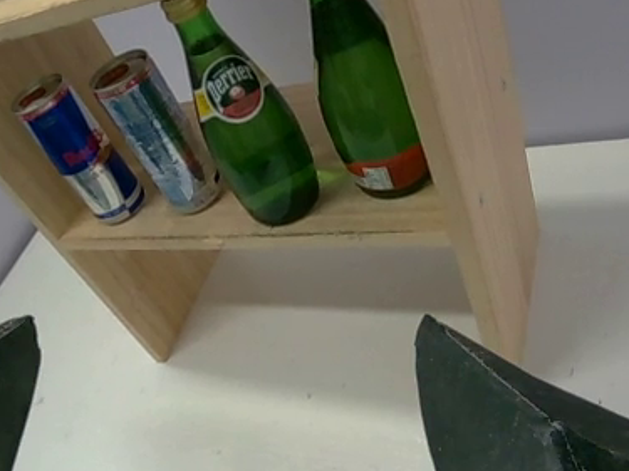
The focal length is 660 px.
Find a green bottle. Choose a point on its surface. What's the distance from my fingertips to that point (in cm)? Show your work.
Where the fingertips would meet: pixel (223, 335), depth ≈ 14.9 cm
Green bottle: pixel (254, 134), depth ≈ 44.4 cm
Ahead = object depth − fingertip depth = 44.4 − 14.9 = 29.5 cm
Right of the fingertips ≈ 1.0 cm
Down from the fingertips ≈ -9.8 cm
Distance = √(ahead² + right² + down²) = √(29.5² + 1.0² + (-9.8)²) = 31.1 cm
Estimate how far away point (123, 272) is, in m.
0.701
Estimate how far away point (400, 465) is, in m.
0.564
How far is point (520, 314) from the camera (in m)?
0.575
